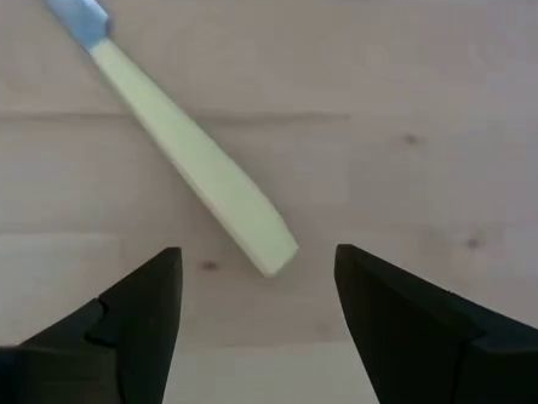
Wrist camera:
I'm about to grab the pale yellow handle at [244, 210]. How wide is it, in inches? 0.7 inches.
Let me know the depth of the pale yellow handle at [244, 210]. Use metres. 0.146 metres.
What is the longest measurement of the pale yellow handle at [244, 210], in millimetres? 110 millimetres.
